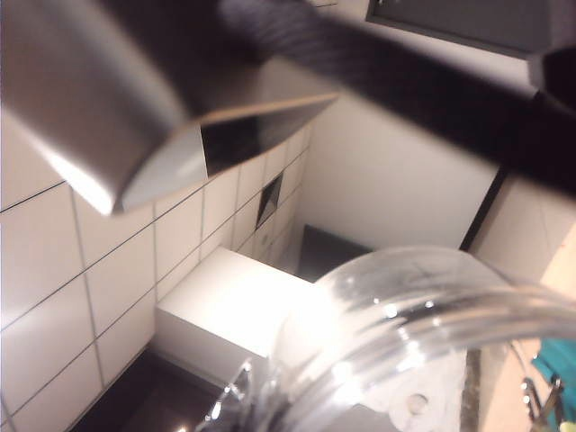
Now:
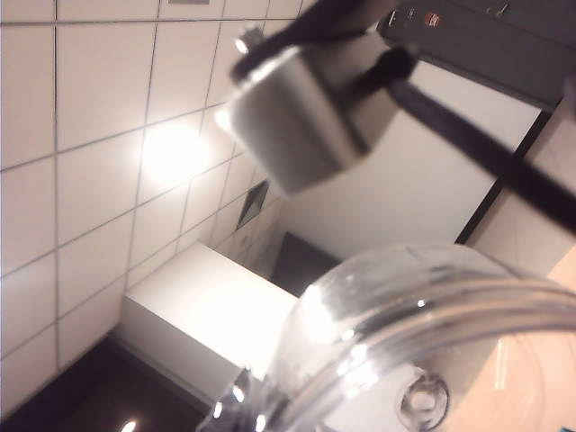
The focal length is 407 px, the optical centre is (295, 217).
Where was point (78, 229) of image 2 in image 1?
[102, 249]
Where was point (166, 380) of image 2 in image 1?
[208, 384]
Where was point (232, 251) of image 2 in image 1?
[255, 251]
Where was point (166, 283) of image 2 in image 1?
[195, 290]
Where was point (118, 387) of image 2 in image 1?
[162, 396]
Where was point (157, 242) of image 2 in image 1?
[180, 252]
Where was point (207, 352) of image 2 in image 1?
[243, 352]
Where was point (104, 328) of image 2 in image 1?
[141, 341]
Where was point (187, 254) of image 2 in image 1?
[211, 259]
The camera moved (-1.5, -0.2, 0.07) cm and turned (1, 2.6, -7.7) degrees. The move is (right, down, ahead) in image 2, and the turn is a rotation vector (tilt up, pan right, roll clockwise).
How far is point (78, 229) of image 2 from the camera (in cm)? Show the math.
Match in image 1: (102, 249)
Lens distortion: small
With the camera's turn undone = (102, 249) rotated by (-1, -2.6, 7.7) degrees = (76, 229)
Disparity in x = 76 - 78 = -2 px, too small to triangulate
Depth by eye: about 205.8 cm
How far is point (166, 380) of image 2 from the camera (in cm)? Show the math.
Match in image 1: (208, 384)
Lens distortion: small
With the camera's turn undone = (208, 384) rotated by (-1, -2.6, 7.7) degrees = (165, 380)
Disparity in x = 165 - 166 = -1 px, too small to triangulate
Depth by eye: about 320.1 cm
